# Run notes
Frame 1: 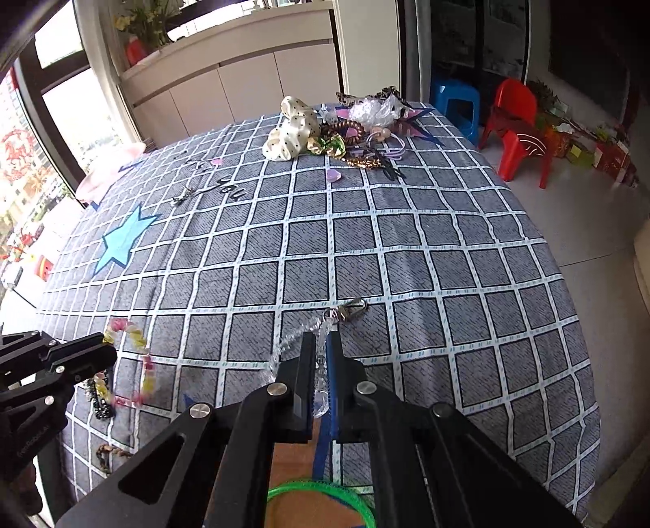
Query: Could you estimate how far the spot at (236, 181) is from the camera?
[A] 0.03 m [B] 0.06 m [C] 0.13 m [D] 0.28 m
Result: D
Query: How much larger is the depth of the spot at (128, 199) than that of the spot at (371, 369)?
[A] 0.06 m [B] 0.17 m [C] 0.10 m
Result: B
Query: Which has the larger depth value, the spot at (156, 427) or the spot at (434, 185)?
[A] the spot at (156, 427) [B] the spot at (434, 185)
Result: B
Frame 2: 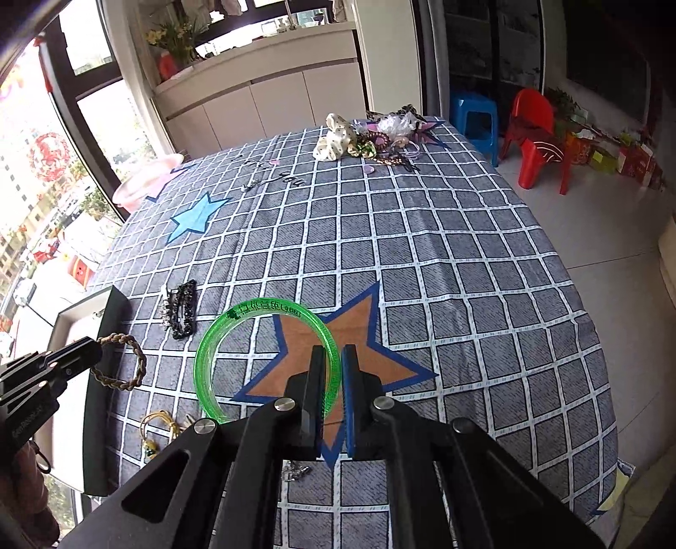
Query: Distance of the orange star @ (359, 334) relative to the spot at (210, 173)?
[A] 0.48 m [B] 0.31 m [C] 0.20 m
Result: A
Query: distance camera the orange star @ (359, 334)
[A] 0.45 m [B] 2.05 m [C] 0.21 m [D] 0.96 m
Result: C
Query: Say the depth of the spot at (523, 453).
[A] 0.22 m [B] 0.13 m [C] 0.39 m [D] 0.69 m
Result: B
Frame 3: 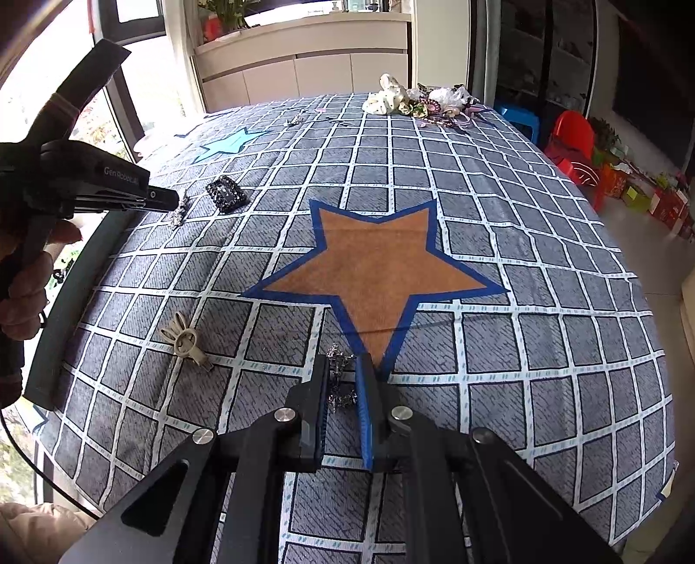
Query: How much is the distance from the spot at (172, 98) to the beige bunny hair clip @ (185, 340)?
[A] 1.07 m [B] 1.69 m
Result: B
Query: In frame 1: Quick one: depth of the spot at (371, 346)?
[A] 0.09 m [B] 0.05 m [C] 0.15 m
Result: C
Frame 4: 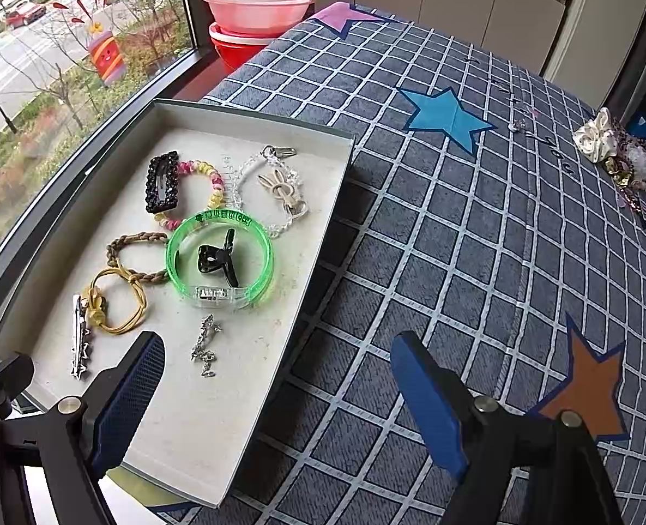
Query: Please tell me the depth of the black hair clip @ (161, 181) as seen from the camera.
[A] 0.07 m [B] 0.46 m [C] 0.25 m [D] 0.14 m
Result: C
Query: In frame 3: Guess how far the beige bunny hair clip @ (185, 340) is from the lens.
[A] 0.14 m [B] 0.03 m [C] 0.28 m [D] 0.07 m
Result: A
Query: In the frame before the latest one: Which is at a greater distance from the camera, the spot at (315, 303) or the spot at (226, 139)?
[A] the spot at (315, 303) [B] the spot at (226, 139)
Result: B
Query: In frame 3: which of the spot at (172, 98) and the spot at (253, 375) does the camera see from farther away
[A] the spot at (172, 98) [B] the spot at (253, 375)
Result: A
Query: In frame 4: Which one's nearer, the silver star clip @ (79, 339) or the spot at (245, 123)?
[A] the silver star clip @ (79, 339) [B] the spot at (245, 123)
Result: A
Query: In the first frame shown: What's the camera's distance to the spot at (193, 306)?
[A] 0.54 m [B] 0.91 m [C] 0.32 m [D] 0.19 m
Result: D
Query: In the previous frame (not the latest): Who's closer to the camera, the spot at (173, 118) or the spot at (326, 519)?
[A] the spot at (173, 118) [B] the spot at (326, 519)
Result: B
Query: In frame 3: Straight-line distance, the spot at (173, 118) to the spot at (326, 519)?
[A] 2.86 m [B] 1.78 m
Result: B
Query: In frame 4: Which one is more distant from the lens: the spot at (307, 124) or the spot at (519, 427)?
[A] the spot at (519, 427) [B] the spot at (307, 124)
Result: B
